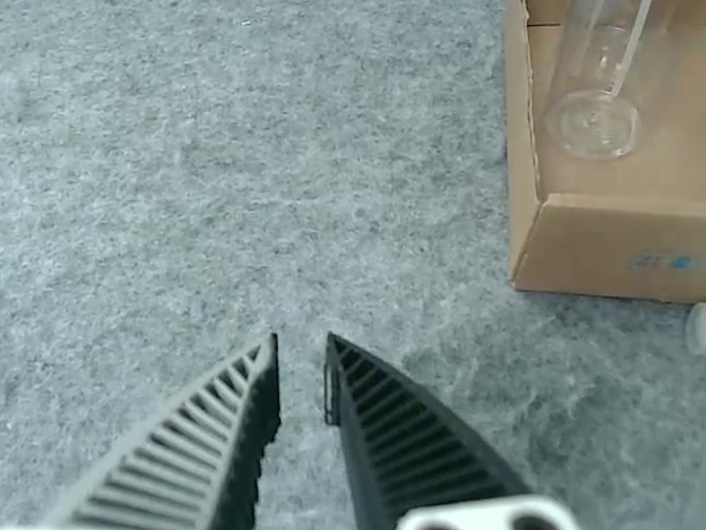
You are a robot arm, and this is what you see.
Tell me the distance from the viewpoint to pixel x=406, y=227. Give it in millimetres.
241 millimeters
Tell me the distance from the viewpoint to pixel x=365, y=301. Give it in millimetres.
226 millimeters
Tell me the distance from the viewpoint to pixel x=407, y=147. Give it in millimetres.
263 millimeters
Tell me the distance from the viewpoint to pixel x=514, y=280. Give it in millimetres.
218 millimeters
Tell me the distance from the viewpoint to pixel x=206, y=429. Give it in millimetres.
96 millimeters
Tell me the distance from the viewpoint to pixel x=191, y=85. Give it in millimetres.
296 millimeters
